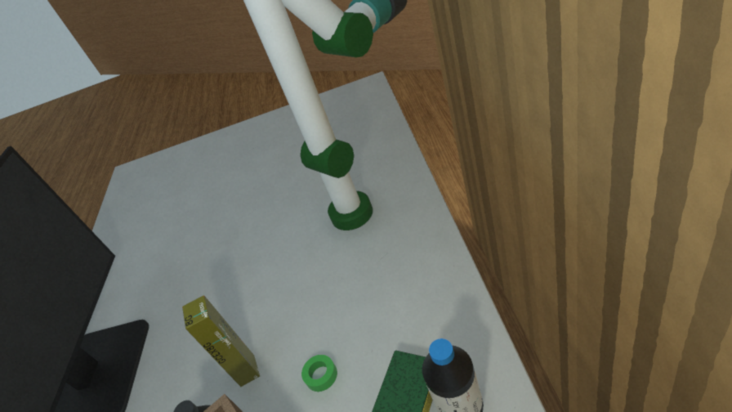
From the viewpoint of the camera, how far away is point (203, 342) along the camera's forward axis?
0.763 m

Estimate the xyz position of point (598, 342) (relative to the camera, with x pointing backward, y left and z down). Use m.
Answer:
(-0.952, -0.447, 0.263)

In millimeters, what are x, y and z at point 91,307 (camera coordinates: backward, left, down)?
(-988, 547, 203)

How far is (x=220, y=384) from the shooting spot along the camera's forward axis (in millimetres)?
871

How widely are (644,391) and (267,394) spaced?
2.028 ft

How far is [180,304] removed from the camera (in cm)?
104.4

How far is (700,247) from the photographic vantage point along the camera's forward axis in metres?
0.516

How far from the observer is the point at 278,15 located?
77.4 centimetres

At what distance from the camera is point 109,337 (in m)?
1.019

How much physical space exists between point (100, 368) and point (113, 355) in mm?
31

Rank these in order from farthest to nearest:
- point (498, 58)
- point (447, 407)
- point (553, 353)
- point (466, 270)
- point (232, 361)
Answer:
point (553, 353) → point (498, 58) → point (466, 270) → point (232, 361) → point (447, 407)

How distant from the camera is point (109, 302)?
111.3 cm

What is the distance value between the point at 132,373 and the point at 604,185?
2.884 feet

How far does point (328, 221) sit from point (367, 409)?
1.464 feet

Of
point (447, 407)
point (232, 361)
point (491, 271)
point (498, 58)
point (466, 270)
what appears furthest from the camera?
point (491, 271)

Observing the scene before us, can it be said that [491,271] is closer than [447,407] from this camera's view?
No

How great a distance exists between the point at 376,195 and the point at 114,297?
63.4 cm

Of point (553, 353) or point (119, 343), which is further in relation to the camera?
point (553, 353)

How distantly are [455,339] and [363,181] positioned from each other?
18.87 inches

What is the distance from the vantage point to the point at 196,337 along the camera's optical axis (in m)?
0.751

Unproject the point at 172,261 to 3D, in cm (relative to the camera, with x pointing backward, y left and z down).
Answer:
(-115.2, 44.9, 13.0)

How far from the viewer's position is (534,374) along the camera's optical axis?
158.0 cm

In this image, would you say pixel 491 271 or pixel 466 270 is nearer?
pixel 466 270
